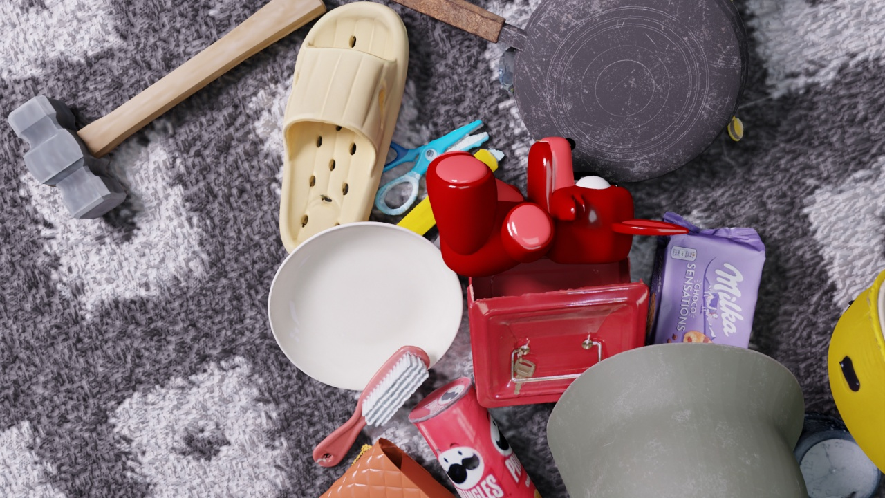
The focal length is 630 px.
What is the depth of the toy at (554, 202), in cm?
54.8
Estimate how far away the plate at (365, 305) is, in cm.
61.1
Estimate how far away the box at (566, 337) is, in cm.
60.4
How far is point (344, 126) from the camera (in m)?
0.56
